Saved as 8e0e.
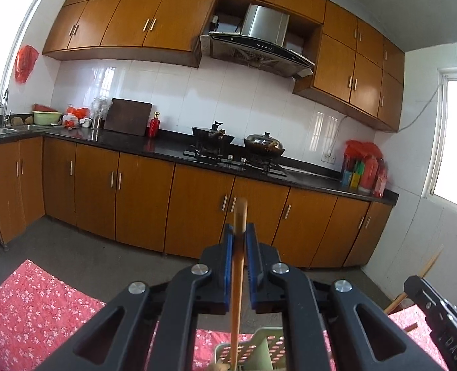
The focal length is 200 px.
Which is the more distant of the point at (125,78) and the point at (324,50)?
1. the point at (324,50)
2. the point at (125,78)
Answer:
2.
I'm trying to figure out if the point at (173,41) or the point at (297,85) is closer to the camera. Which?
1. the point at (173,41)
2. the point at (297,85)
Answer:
1.
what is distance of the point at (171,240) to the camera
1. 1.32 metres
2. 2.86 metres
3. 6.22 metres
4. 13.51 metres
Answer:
1.
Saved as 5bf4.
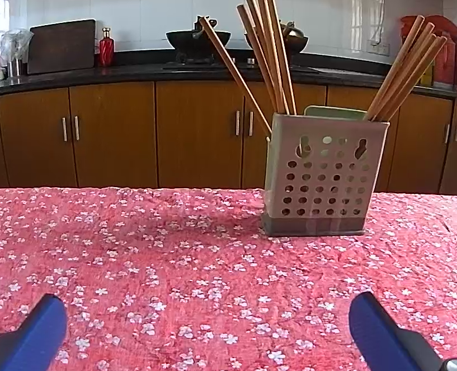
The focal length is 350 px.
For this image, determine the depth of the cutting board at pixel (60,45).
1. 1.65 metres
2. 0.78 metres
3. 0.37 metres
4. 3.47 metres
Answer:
1.
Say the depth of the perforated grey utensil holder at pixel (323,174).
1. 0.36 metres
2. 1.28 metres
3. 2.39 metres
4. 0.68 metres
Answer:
1.
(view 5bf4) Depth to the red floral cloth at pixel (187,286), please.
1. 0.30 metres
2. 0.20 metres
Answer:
1.
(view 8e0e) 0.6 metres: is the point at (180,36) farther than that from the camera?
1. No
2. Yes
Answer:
2.
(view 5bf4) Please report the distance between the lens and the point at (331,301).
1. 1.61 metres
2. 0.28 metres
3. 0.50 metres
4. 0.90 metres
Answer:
2.
